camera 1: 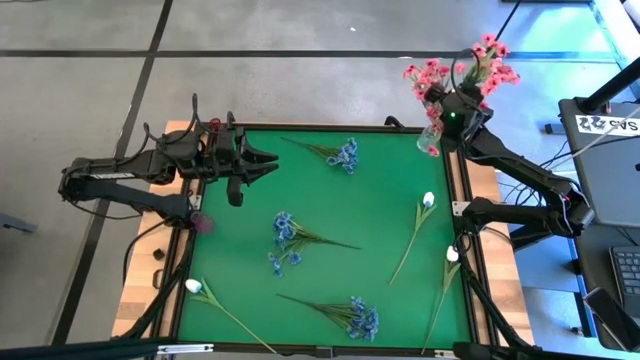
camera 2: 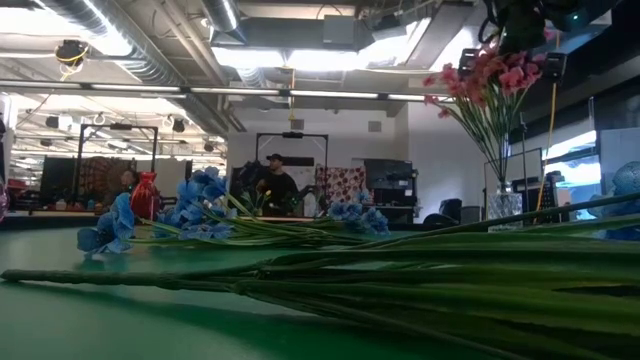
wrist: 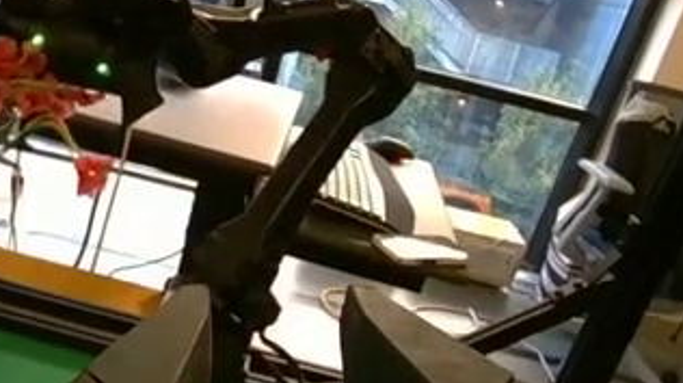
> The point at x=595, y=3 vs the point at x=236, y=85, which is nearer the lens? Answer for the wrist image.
The point at x=236, y=85.
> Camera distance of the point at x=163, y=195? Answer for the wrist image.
About 304 centimeters.
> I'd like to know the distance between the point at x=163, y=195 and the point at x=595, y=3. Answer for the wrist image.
About 228 centimeters.
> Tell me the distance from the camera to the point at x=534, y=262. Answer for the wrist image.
About 390 centimeters.
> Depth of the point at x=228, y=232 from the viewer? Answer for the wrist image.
About 72 centimeters.
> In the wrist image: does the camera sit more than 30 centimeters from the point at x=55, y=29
Yes.
